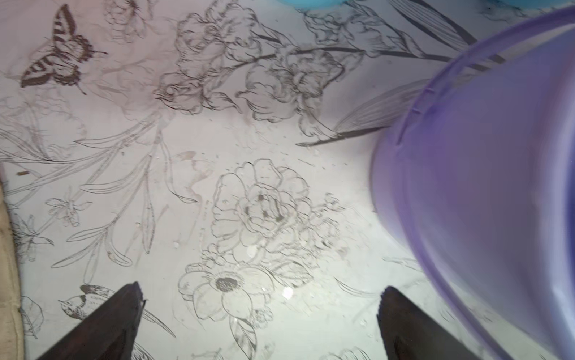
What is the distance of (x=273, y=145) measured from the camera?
262 millimetres

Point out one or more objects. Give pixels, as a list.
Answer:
- purple bucket (508, 194)

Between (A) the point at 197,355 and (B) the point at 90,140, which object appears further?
(A) the point at 197,355

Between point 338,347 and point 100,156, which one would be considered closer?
point 100,156

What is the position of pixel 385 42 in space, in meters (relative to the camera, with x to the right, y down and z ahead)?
(0.107, -0.144, 0.274)

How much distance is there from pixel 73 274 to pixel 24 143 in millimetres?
137

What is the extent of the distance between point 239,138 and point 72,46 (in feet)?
0.649

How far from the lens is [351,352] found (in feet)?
0.274

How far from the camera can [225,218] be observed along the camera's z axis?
0.258 meters

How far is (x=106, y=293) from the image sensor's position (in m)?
0.244

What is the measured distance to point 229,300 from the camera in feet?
0.867

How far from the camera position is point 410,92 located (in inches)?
11.07

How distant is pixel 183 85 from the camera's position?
24.4 cm

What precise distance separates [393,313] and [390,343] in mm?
12

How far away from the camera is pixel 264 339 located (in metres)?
0.273

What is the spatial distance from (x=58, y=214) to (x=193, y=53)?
0.695ft

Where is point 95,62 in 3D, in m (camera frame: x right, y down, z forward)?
(-0.203, -0.116, 0.228)
